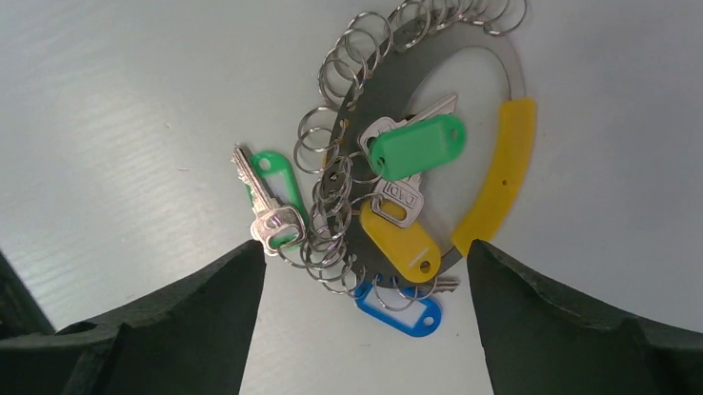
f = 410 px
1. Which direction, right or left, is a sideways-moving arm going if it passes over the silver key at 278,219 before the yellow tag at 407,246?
right
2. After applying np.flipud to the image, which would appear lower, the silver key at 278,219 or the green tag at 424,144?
the green tag
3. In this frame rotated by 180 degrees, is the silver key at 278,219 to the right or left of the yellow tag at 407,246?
right
